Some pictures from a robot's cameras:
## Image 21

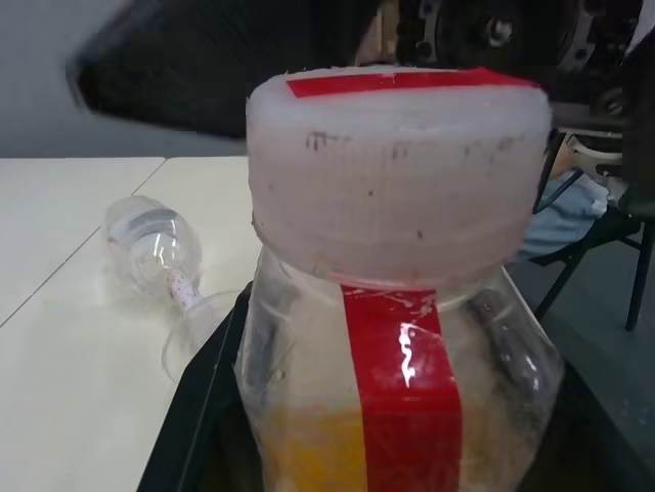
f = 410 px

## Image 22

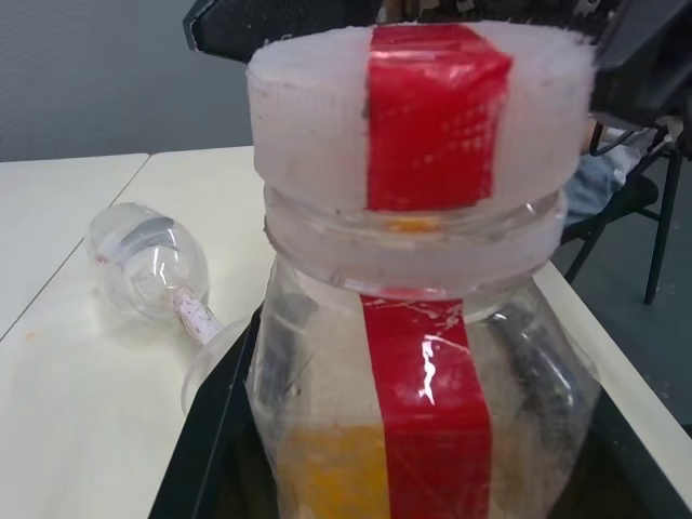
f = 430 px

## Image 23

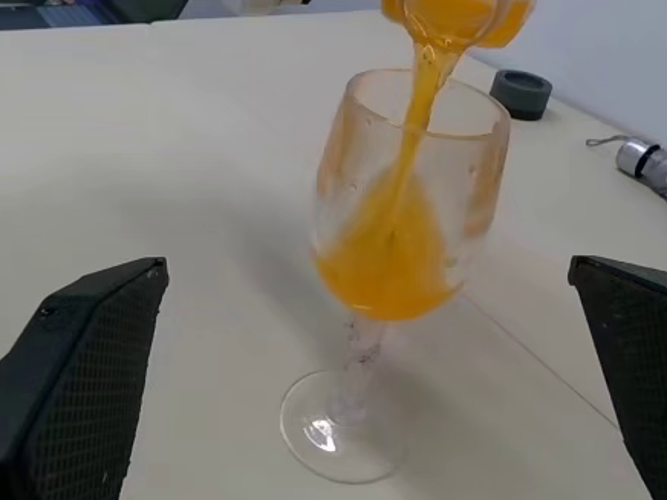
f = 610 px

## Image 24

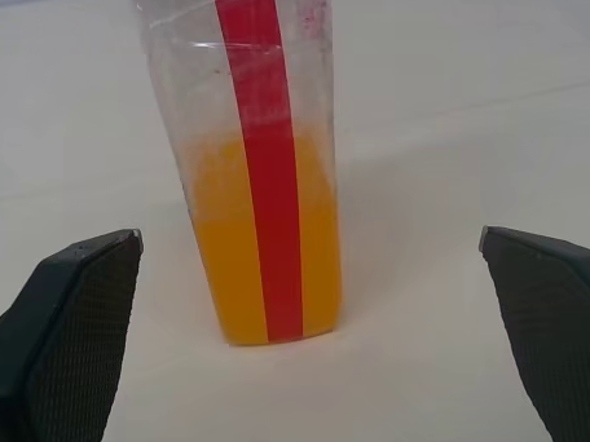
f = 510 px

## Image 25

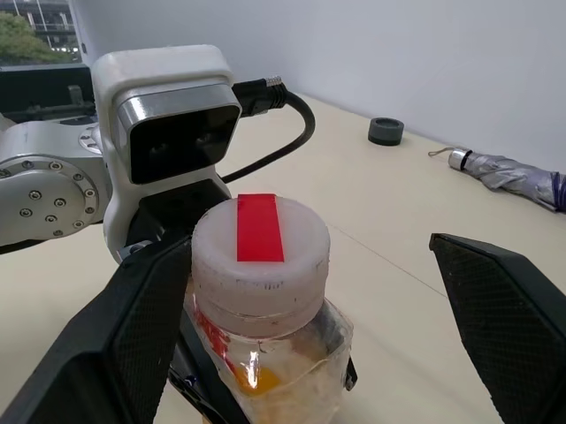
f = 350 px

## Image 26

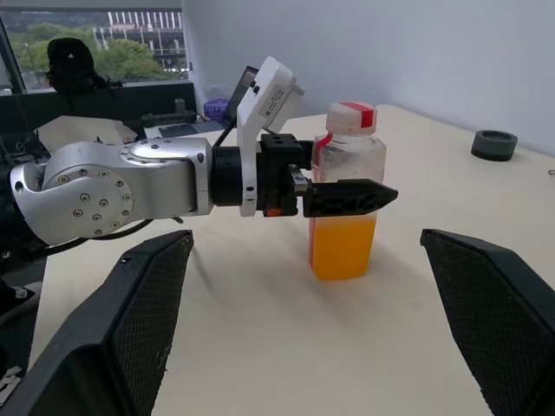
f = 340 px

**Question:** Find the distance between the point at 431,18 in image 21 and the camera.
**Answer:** From where the picture was taken, the point at 431,18 in image 21 is about 10.4 cm away.

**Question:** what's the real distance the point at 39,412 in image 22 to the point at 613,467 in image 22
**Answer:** The Euclidean distance from the point at 39,412 in image 22 to the point at 613,467 in image 22 measures 28.5 cm.

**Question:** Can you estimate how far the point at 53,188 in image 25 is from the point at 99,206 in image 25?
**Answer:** Measured point to point, the point at 99,206 in image 25 and the point at 53,188 in image 25 are 2.6 cm apart.

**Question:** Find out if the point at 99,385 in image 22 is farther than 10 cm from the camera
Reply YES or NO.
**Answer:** YES

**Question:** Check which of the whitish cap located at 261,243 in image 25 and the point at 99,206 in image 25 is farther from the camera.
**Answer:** Between the whitish cap located at 261,243 in image 25 and the point at 99,206 in image 25, the one lying at greater depth is the point at 99,206 in image 25.

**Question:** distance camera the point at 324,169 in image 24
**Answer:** The range from the camera to the point at 324,169 in image 24 is 13.9 cm.

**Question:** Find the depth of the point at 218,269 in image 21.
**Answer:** The depth at the point at 218,269 in image 21 is 35.5 cm.

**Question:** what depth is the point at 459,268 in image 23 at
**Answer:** The point at 459,268 in image 23 sits 25.0 cm from the camera.

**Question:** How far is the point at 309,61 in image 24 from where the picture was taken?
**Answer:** From the look of it, the point at 309,61 in image 24 is 12.2 cm from the camera.

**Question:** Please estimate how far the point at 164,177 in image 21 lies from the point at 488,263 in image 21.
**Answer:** Measured in 3D, the distance from the point at 164,177 in image 21 to the point at 488,263 in image 21 is 54.3 cm.

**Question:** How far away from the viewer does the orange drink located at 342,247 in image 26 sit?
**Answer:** The distance between the lens and the orange drink located at 342,247 in image 26 is 31.3 cm.

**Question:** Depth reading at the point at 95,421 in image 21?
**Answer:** Measured from the camera, the point at 95,421 in image 21 is 23.1 cm away.

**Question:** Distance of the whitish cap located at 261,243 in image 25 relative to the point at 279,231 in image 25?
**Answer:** The distance from the point at 279,231 in image 25 to the whitish cap located at 261,243 in image 25 is 0.7 cm.

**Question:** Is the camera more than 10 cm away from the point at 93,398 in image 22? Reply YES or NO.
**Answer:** YES

